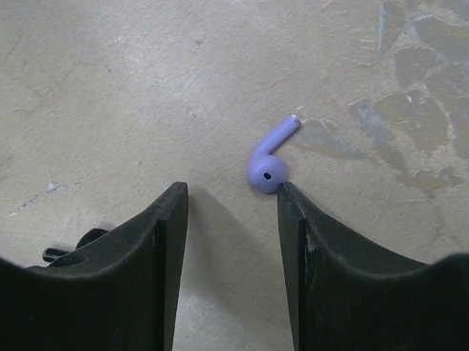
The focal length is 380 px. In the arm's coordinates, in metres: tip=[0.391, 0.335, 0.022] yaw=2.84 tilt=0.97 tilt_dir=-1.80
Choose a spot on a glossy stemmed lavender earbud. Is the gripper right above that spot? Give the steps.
Glossy stemmed lavender earbud: pixel (265, 172)
Spot straight below the gripper: (234, 188)
Error right in the picture ≈ 0.013 m
Error up in the picture ≈ 0.007 m
Picture right, in the arm's axes = (cos(yaw), sin(yaw)) = (cos(2.84), sin(2.84)) = (-0.955, 0.297)
Picture up, in the arm's axes = (-sin(yaw), cos(yaw)) = (-0.297, -0.955)
Move = error right · picture right + error up · picture up = 0.013 · (-0.955, 0.297) + 0.007 · (-0.297, -0.955) = (-0.014, -0.003) m
New position = tip + move = (0.391, 0.335) + (-0.014, -0.003) = (0.377, 0.332) m
Length of the move = √((-0.014)² + (-0.003)²) = 0.014 m
Lined up (within 0.02 m)? 0.014 < 0.02, so yes
